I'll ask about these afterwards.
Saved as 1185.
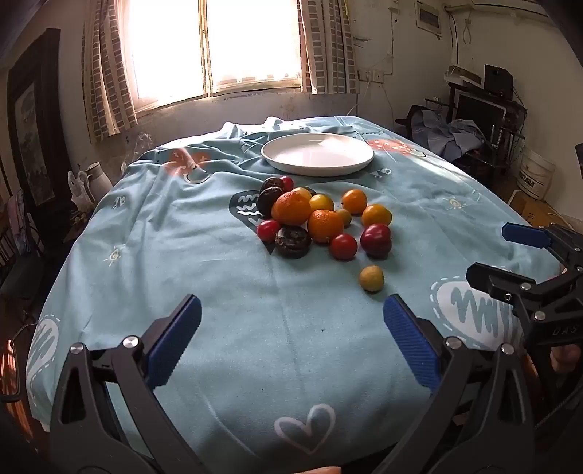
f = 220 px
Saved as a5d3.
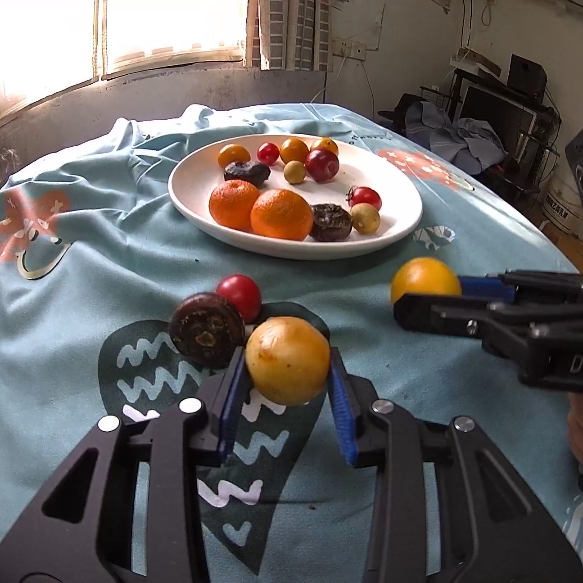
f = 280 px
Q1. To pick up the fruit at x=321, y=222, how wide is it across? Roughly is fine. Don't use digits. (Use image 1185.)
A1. five centimetres

